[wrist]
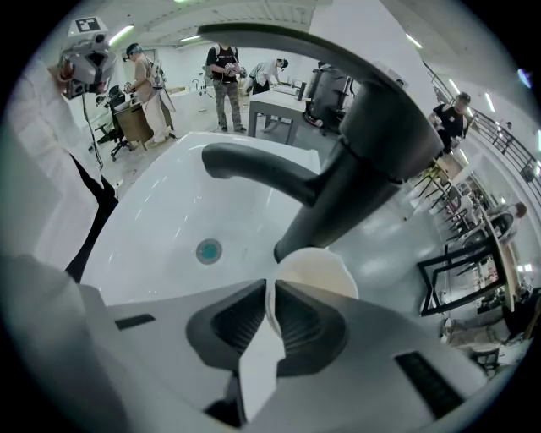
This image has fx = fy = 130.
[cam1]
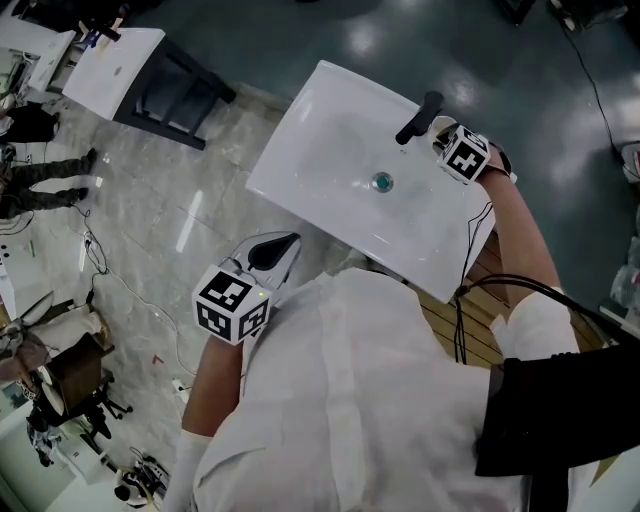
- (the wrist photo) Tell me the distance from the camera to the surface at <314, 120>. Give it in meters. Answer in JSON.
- {"estimate_m": 1.85}
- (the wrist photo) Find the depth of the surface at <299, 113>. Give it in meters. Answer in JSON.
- {"estimate_m": 0.77}
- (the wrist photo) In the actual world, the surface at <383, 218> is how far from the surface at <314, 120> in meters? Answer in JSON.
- {"estimate_m": 1.91}
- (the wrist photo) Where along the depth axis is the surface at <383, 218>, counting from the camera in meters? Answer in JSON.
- {"estimate_m": 0.96}
